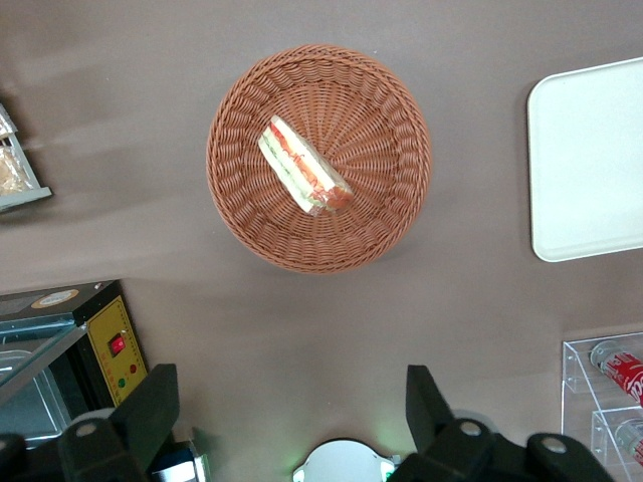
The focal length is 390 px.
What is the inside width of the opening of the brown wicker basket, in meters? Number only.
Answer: 0.273
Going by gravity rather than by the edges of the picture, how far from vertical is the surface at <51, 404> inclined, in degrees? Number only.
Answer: 83
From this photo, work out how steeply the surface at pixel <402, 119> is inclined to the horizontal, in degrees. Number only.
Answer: 65
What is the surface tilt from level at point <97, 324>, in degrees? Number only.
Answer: 89
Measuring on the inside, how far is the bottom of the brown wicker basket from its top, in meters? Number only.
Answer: 0.044
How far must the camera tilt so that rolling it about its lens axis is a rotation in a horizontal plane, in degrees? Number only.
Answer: 17
